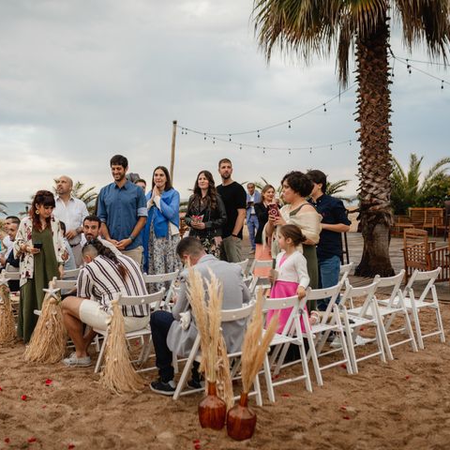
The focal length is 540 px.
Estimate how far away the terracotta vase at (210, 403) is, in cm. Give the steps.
Opposite edges: (214, 382), (208, 428)
Physical size ≈ 29.7 cm
Size in pixels = √((214 - 208)² + (428 - 382)²) = 46 px
Depth = focal length × physical size / size in pixels = 540 × 29.7 / 46 = 348.7 cm
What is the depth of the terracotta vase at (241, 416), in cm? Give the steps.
Opposite edges: (242, 392), (242, 440)
Physical size ≈ 29.2 cm
Size in pixels = 440 - 392 = 48 px
Depth = focal length × physical size / size in pixels = 540 × 29.2 / 48 = 328.5 cm
